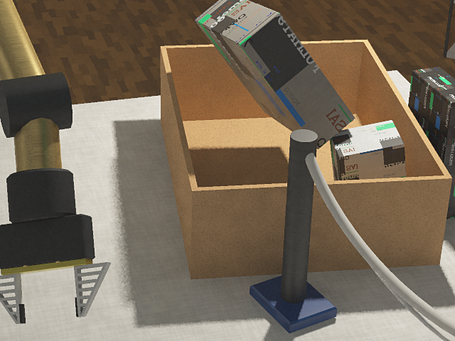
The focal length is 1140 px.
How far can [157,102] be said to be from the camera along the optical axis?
171.8 centimetres

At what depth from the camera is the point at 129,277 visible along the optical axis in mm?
1322

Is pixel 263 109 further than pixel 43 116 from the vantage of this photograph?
Yes

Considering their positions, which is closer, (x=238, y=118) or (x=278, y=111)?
(x=278, y=111)

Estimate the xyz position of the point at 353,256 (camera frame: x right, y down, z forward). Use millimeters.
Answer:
(149, 101, 1338)

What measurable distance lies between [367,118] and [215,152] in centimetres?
22.9

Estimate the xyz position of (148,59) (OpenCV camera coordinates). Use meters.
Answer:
(-0.245, -0.347, 3.547)

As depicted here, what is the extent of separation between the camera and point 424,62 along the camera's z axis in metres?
3.584

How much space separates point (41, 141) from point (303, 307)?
1.163 ft

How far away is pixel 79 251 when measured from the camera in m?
1.083

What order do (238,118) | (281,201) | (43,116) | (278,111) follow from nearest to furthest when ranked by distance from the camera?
1. (43,116)
2. (281,201)
3. (278,111)
4. (238,118)

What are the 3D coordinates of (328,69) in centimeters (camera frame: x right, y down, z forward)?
(14.6, -14.6, 165.3)

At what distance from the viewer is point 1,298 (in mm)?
1108

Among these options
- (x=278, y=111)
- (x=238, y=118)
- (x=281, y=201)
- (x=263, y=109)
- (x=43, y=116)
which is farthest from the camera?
(x=238, y=118)

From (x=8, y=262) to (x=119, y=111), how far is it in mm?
618

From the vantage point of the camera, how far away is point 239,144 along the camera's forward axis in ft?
5.262

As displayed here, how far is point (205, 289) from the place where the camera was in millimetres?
1306

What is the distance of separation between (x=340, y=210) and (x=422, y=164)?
10.78 inches

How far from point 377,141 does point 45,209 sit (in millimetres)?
452

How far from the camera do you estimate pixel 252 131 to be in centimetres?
164.0

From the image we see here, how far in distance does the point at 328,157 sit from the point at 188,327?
0.427 metres

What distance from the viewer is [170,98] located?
1.484 metres

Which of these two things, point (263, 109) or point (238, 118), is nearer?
point (263, 109)
